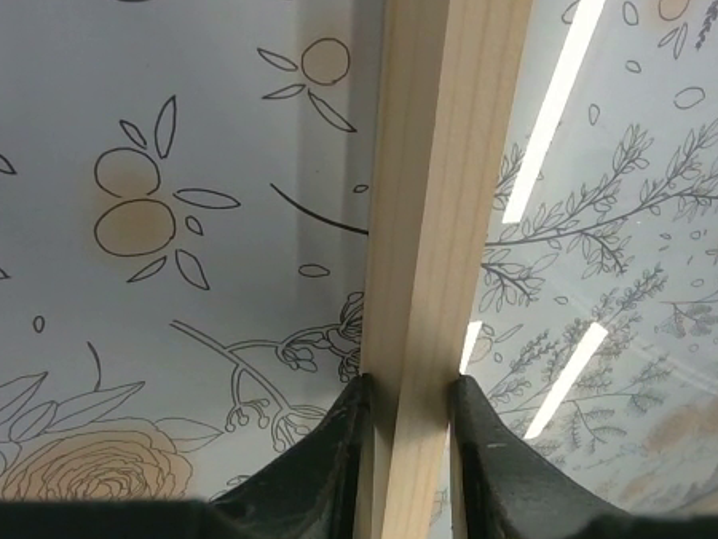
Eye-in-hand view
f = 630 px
Compute the depth of the point at (122, 423) in camera coordinates.
Approximately 131 mm.
Could you work out the distance between the point at (169, 90) and the point at (243, 428)?
It's about 79 mm.
How far into the scene is the point at (169, 90), counting from the camera?
100 mm or so.
What is the depth value of the point at (26, 158)?
It's roughly 98 mm from the lens.
Given the point at (15, 381) and the point at (243, 428), return the one closer to the camera.
Going with the point at (15, 381).
